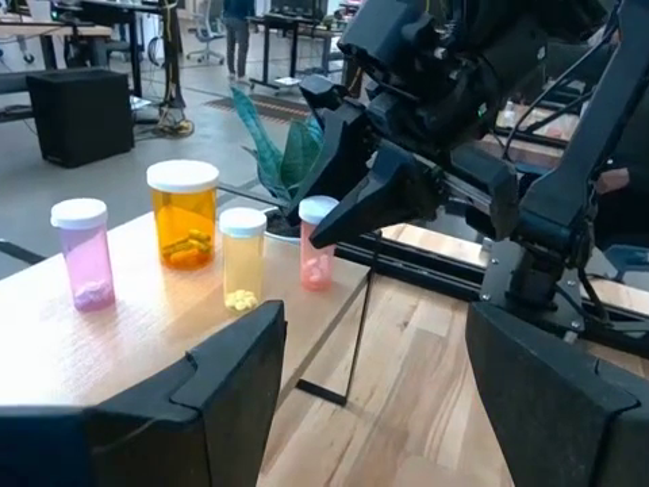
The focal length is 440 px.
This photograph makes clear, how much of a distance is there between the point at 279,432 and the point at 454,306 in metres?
0.297

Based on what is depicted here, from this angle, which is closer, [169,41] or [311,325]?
[311,325]

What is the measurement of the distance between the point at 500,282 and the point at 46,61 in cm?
390.1

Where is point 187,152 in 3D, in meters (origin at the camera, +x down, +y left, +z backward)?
(-0.722, 1.084, -3.524)

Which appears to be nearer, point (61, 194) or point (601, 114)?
point (601, 114)

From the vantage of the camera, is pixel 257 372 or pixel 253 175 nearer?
pixel 257 372

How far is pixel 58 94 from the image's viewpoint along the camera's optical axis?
2731 millimetres

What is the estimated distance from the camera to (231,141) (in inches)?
153.08

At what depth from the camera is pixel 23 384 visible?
0.213 m

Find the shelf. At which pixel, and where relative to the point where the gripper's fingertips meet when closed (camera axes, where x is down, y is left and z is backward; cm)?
(33, 340), offset (3.2, 17.1, -13.1)

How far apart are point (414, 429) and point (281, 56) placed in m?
5.938

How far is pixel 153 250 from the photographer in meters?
0.333

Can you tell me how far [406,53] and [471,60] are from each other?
3.9 cm

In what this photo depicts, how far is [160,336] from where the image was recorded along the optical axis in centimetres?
25.2

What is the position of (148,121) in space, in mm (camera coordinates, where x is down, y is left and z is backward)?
(-1073, 1544, -3910)

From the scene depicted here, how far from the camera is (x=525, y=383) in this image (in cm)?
7.9

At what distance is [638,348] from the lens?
1.645 ft

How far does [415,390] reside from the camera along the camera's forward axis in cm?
43.1
